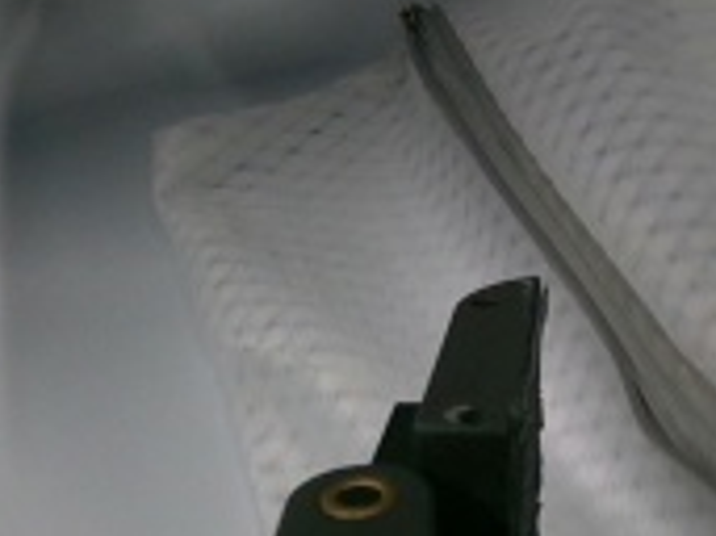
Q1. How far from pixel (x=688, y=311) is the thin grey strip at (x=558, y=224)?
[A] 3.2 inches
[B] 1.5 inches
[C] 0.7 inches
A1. [B] 1.5 inches

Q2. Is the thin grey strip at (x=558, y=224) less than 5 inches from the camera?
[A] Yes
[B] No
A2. [B] No

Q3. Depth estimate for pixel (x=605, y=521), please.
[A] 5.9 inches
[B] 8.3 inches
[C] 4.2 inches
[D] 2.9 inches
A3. [A] 5.9 inches

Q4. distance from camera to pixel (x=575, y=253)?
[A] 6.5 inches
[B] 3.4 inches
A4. [A] 6.5 inches

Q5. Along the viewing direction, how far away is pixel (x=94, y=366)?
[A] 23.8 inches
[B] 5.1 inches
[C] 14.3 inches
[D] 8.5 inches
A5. [D] 8.5 inches

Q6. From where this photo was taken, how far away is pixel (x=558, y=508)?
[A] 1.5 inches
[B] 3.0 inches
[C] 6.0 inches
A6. [C] 6.0 inches

